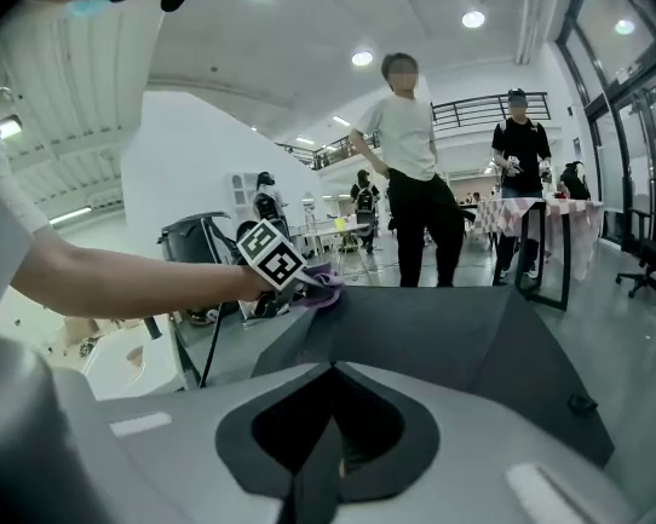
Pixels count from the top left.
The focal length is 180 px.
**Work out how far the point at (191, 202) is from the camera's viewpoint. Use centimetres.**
Close to 247.8 centimetres.

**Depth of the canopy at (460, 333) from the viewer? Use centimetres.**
Estimated at 19.8 centimetres.

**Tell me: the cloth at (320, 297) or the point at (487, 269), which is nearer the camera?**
The cloth at (320, 297), I think.

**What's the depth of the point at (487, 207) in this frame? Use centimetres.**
The depth is 105.6 centimetres.

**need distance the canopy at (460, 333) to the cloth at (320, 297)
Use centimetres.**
Looks like 25.1 centimetres.

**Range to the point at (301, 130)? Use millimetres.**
Around 7253 millimetres.

